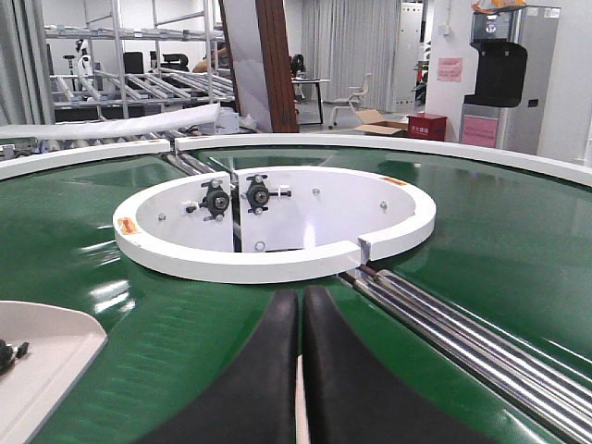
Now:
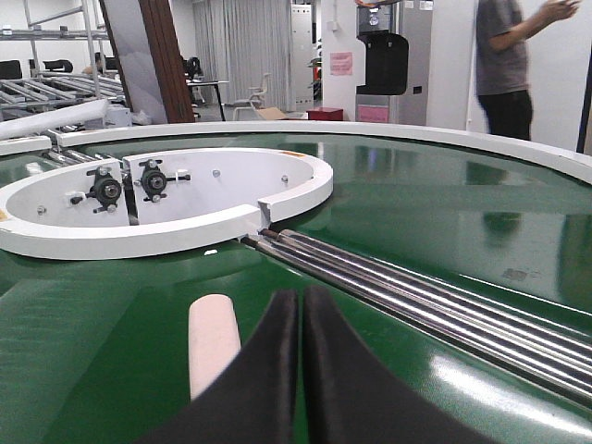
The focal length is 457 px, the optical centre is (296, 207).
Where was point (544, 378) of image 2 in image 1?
out of view
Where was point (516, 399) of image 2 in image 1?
out of view
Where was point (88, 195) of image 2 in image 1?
[201, 205]
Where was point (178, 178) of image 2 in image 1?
[280, 193]
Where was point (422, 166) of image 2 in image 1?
[532, 204]
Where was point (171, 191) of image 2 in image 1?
[273, 205]
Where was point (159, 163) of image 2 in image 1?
[264, 178]
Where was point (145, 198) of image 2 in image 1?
[249, 210]
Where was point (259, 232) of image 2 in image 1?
[357, 268]
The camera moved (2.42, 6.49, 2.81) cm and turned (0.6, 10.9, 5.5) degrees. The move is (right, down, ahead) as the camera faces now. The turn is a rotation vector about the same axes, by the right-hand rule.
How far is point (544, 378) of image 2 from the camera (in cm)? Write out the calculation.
In image 1: out of view, so can't triangulate
Depth by eye ~ 37.6 cm
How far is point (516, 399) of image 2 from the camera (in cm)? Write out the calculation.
In image 1: out of view, so can't triangulate
Depth by eye ~ 35.6 cm
